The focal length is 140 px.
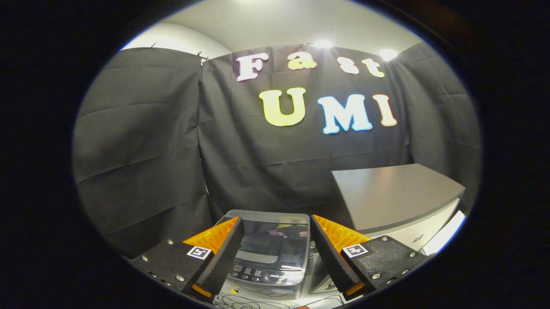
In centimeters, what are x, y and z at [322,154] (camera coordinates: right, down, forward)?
(30.1, -4.4, 93.0)

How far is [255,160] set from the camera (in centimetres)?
95.9

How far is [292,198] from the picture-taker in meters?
0.958

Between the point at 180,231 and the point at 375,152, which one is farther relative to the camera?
the point at 375,152

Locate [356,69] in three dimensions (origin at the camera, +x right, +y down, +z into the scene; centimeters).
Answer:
(65.0, -87.2, 78.8)

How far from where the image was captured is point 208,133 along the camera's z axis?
2.911ft

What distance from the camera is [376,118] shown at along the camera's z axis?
0.806 metres

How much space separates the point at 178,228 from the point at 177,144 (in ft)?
2.083

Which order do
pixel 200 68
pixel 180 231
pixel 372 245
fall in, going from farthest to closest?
pixel 200 68
pixel 180 231
pixel 372 245

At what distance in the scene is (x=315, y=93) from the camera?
896mm

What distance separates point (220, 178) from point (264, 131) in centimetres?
48.6

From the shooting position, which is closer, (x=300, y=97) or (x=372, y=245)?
(x=372, y=245)

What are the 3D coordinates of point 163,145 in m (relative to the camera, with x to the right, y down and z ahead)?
(-0.699, -0.105, 0.640)

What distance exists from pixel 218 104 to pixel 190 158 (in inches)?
19.22

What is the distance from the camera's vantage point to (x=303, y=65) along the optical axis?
868 millimetres

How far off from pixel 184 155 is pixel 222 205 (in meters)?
0.508

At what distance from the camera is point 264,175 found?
3.176 ft

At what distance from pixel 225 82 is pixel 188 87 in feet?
0.997

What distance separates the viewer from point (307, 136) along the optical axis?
93.9cm

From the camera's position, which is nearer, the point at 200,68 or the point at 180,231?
the point at 180,231

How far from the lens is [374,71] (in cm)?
75.0

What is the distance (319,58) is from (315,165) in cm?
103.8

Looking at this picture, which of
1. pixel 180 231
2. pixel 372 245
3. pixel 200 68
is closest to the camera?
pixel 372 245
